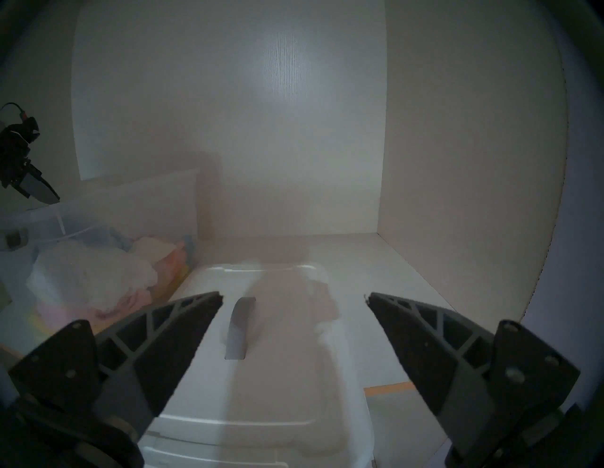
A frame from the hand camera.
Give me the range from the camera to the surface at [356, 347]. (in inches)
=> 12.2in.
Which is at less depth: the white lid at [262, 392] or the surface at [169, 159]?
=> The white lid at [262, 392].
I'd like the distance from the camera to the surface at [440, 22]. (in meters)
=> 0.325m.
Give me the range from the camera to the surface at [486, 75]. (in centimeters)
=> 26.1cm.
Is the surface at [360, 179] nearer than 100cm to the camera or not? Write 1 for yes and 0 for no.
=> 1
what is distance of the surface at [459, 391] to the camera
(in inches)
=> 2.1in.
